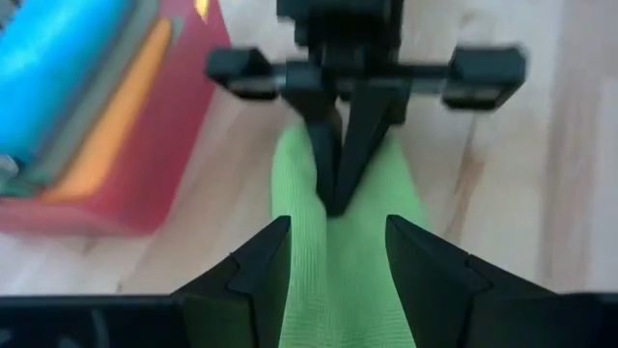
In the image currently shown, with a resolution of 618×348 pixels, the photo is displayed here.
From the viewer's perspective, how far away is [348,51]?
6.94 inches

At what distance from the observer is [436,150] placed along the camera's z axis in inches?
8.65

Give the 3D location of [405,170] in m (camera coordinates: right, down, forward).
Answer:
(0.062, -0.004, 0.206)

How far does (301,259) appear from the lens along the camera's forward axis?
0.156m

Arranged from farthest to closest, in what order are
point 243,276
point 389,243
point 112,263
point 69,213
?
point 112,263 → point 69,213 → point 389,243 → point 243,276

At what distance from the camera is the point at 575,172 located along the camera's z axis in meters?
0.190

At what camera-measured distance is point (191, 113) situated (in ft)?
0.897

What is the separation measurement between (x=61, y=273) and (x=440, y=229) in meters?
0.276

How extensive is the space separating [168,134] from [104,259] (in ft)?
0.345

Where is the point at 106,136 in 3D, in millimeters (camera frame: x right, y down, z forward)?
(-145, -29, 220)

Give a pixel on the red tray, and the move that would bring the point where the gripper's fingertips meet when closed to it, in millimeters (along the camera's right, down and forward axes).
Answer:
(146, 194), offset (-130, -6, 117)

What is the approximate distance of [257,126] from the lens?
0.273 m

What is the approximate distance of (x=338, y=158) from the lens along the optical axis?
0.631 ft

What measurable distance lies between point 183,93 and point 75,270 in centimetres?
16.0

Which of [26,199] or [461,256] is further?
[26,199]

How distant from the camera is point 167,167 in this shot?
0.808ft

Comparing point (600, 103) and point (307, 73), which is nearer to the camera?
point (307, 73)

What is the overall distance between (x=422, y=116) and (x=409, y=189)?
7.1cm
